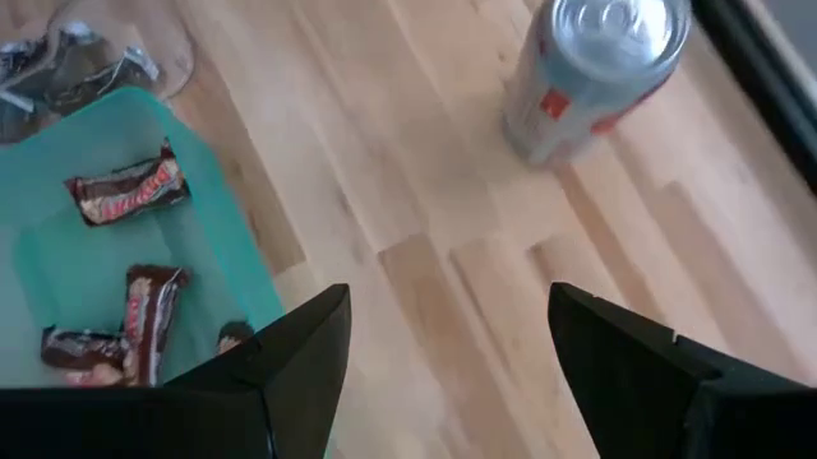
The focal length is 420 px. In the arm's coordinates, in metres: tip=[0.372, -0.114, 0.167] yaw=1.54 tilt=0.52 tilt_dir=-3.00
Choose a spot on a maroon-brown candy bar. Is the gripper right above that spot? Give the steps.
Maroon-brown candy bar: pixel (143, 186)
Spot straight below the gripper: (456, 296)
Error right in the picture: about -0.210 m
Error up in the picture: about 0.072 m
Picture right, in the arm's axes = (cos(yaw), sin(yaw)) = (cos(1.54), sin(1.54)) = (0.031, 1.000)
Picture up, in the arm's axes = (-sin(yaw), cos(yaw)) = (-1.000, 0.031)
Move = error right * picture right + error up * picture up = -0.210 * (0.031, 1.000) + 0.072 * (-1.000, 0.031) = (-0.079, -0.208) m
Target = tip + move = (0.372, -0.114) + (-0.079, -0.208) = (0.293, -0.322) m
Length of the move = sqrt((-0.079)^2 + (-0.208)^2) = 0.222 m
Lined up (within 0.02 m)? 0.222 >= 0.02, so no
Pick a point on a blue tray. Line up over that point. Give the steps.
Blue tray: pixel (67, 260)
Spot straight below the gripper: (456, 296)
Error right in the picture: about -0.283 m
Error up in the picture: about 0.023 m
Picture right, in the arm's axes = (cos(yaw), sin(yaw)) = (cos(1.54), sin(1.54)) = (0.031, 1.000)
Picture up, in the arm's axes = (-sin(yaw), cos(yaw)) = (-1.000, 0.031)
Move = error right * picture right + error up * picture up = -0.283 * (0.031, 1.000) + 0.023 * (-1.000, 0.031) = (-0.032, -0.282) m
Target = tip + move = (0.372, -0.114) + (-0.032, -0.282) = (0.340, -0.396) m
Length of the move = sqrt((-0.032)^2 + (-0.282)^2) = 0.284 m
Lined up to begin with (within 0.02 m)? 0.284 >= 0.02, so no
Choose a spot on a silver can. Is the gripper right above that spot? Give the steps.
Silver can: pixel (600, 55)
Spot straight below the gripper: (456, 296)
Error right in the picture: about 0.059 m
Error up in the picture: about 0.096 m
Picture right, in the arm's axes = (cos(yaw), sin(yaw)) = (cos(1.54), sin(1.54)) = (0.031, 1.000)
Picture up, in the arm's axes = (-sin(yaw), cos(yaw)) = (-1.000, 0.031)
Move = error right * picture right + error up * picture up = 0.059 * (0.031, 1.000) + 0.096 * (-1.000, 0.031) = (-0.094, 0.062) m
Target = tip + move = (0.372, -0.114) + (-0.094, 0.062) = (0.278, -0.052) m
Length of the move = sqrt((-0.094)^2 + 0.062^2) = 0.113 m
Lined up (within 0.02 m)? 0.113 >= 0.02, so no
